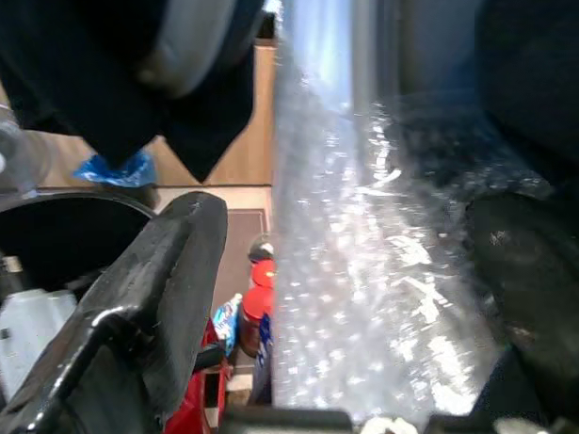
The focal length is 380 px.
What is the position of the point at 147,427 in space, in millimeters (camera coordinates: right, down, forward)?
(-23, 35, 63)

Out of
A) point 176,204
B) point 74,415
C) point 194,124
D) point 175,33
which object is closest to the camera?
point 74,415

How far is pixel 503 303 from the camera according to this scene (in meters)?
0.07

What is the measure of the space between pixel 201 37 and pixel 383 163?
0.407 feet

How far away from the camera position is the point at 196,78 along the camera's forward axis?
226 millimetres

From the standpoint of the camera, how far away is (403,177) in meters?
0.14

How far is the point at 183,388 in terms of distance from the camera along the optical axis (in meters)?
0.07

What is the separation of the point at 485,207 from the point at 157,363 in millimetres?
77

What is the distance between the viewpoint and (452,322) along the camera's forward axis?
3.81 inches

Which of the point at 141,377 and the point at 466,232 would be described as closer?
the point at 141,377

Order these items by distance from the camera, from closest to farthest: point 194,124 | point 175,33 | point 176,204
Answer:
point 176,204 → point 175,33 → point 194,124

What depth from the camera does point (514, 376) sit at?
7.0cm

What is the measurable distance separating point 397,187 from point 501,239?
57mm

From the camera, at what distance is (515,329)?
2.85 inches

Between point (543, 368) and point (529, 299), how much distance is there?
0.039 ft

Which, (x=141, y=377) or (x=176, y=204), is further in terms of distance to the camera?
(x=176, y=204)

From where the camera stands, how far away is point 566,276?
2.61 inches

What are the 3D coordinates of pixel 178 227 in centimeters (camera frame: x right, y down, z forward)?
(-2.1, 0.2, 7.3)

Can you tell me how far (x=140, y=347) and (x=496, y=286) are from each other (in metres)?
0.07

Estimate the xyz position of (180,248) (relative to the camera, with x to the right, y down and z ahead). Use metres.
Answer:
(-0.020, 0.006, 0.068)

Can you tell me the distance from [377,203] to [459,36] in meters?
0.06

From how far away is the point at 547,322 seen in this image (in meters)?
0.07
